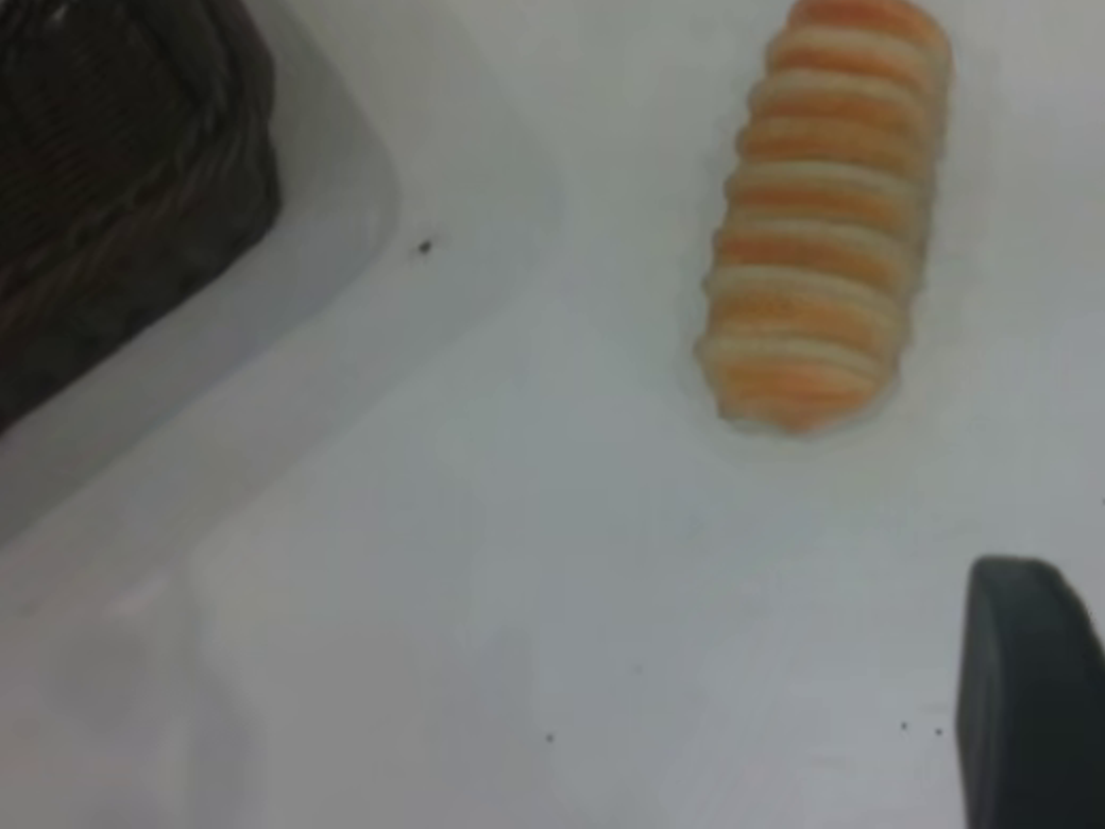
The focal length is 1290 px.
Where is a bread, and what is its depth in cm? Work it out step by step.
Location: (819, 243)
Edge pixels: (726, 189), (926, 228)
Span in pixels = sqrt((926 - 726)^2 + (228 - 189)^2) = 204 px
Actual span: about 6.2 cm
Distance from the camera = focal length * actual span / span in pixels = 1290 * 6.2 / 204 = 39.2 cm
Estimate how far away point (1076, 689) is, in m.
0.10
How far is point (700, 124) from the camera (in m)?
0.45
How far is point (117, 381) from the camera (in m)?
0.46
